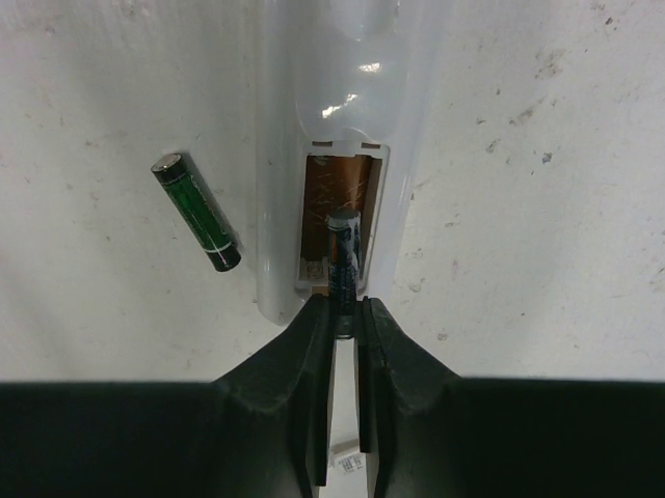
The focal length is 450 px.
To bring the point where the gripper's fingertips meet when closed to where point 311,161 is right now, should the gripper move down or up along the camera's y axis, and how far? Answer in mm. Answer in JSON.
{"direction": "up", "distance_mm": 42}

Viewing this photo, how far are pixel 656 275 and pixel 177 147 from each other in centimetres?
21.2

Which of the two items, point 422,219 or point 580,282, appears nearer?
point 422,219

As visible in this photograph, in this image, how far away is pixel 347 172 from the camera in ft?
0.421

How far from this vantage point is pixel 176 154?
0.465 feet

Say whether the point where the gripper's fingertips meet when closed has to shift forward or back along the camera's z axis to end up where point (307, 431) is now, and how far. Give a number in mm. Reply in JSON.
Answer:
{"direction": "back", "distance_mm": 74}

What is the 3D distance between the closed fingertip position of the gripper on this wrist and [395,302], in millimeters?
49

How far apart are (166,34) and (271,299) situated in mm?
88

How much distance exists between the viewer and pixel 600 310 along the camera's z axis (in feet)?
0.697

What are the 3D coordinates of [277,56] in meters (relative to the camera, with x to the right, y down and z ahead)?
(-0.013, -0.048, 0.113)

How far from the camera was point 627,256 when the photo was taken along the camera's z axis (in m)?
0.192

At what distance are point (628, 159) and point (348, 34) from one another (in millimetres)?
119

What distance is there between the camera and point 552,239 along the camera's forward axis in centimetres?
18.1

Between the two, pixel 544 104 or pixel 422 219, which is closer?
pixel 544 104

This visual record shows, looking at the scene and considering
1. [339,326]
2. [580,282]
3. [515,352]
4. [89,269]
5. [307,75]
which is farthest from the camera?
[515,352]

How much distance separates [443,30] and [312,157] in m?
0.053

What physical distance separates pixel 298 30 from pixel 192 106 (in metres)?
0.043

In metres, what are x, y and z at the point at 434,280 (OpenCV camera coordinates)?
(0.043, 0.013, 0.187)

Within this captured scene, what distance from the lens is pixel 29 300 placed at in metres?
0.170

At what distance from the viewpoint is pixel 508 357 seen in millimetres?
226

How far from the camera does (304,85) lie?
113 mm

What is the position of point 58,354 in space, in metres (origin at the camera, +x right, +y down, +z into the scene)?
(-0.112, 0.043, 0.189)

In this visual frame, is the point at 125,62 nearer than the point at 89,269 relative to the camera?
Yes

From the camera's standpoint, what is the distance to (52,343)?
0.607 ft

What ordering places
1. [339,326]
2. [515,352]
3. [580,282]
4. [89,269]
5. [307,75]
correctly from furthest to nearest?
1. [515,352]
2. [580,282]
3. [89,269]
4. [339,326]
5. [307,75]

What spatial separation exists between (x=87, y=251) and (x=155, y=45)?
0.077 metres

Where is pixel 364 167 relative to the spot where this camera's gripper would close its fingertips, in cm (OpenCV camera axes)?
(0.5, -4.1, -2.1)
